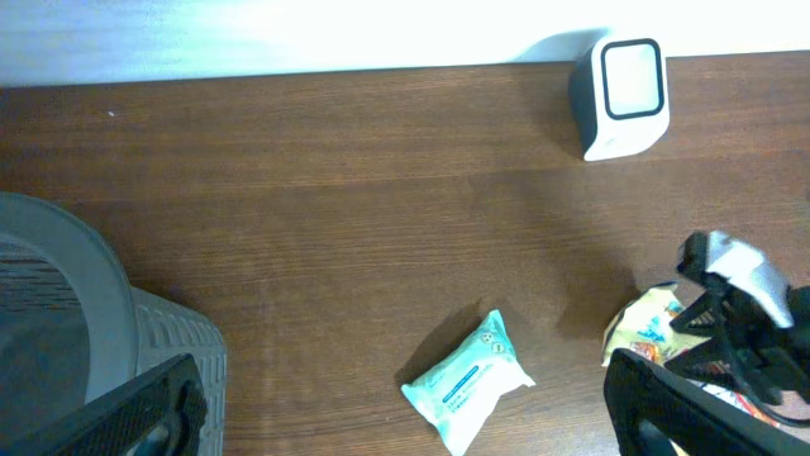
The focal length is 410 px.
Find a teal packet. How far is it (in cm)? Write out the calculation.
Pixel: (453, 394)
Endpoints: (429, 423), (514, 351)
Apparent size = sqrt((514 - 429)**2 + (423 - 351)**2) = 111 px
True size ~ 11.3 cm
Distance from the camera = focal length * true size / apparent size = 410 * 11.3 / 111 = 41.7 cm
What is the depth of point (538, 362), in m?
0.455
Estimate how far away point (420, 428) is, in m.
0.432
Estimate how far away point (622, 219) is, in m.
0.500
